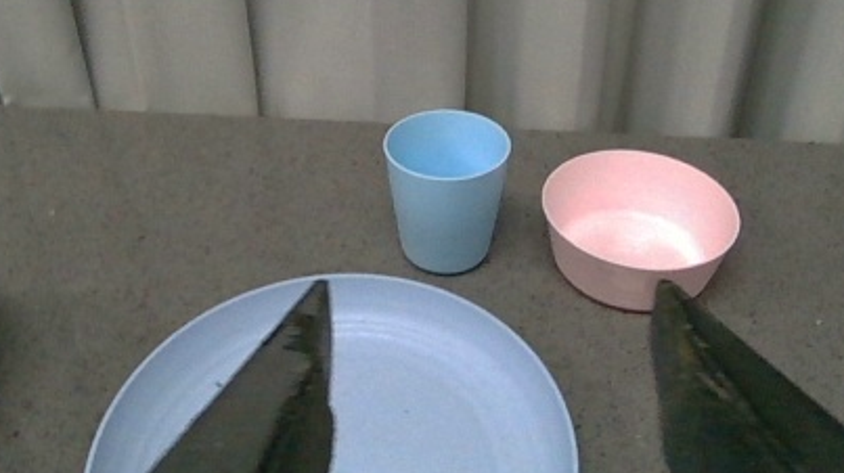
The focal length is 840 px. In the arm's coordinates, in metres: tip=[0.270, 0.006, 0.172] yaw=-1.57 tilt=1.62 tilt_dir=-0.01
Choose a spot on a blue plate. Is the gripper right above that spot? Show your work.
Blue plate: pixel (409, 407)
Going straight down, the gripper lands: below the picture
Error right in the picture: about -0.017 m
Error up in the picture: about 0.238 m
Picture right, in the arm's axes = (cos(yaw), sin(yaw)) = (cos(-1.57), sin(-1.57)) = (0.001, -1.000)
Picture up, in the arm's axes = (-sin(yaw), cos(yaw)) = (1.000, 0.001)
Move = error right * picture right + error up * picture up = -0.017 * (0.001, -1.000) + 0.238 * (1.000, 0.001) = (0.238, 0.017) m
New position = tip + move = (0.270, 0.006) + (0.238, 0.017) = (0.508, 0.023) m
Distance to move = sqrt(0.238^2 + 0.017^2) = 0.239 m
Lined up (within 0.02 m)? 0.239 >= 0.02, so no
